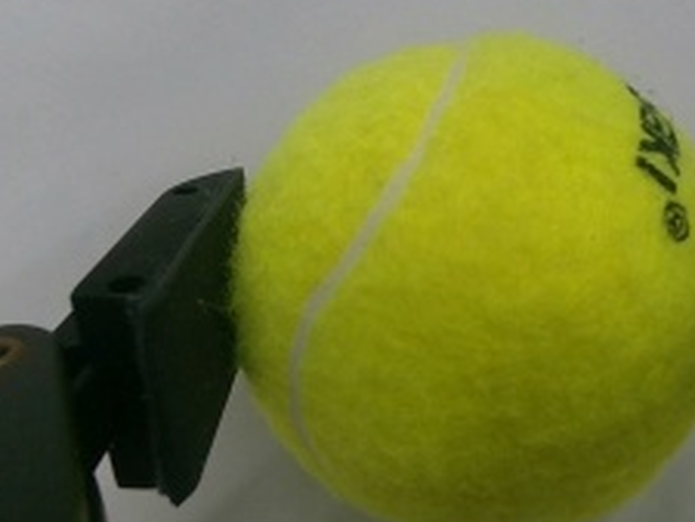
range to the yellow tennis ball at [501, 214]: 73 millimetres
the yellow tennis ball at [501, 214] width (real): 64 millimetres
